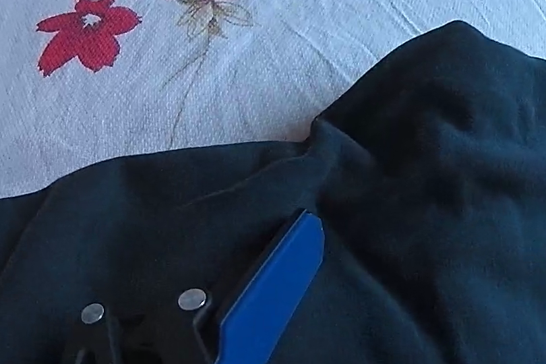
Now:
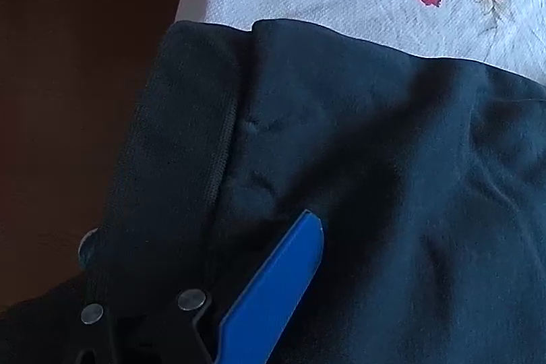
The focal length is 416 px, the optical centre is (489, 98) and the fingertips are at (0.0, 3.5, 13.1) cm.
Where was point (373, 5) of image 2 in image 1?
[24, 113]
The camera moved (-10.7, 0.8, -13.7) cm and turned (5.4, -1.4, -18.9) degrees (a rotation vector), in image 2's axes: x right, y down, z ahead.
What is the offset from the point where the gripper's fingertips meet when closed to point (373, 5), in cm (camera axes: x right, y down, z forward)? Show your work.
Same point in image 1: (24, 113)
Lens distortion: too large to triangulate
Depth ≈ 22.4 cm
Right of the camera ≈ -6.5 cm
Down from the camera ≈ -5.3 cm
From the fingertips = (right, down, depth) − fingertips = (-6.5, -5.3, 22.4) − (0.0, 3.5, 13.1) = (-6.5, -8.8, 9.3) cm
Between the fingers? no
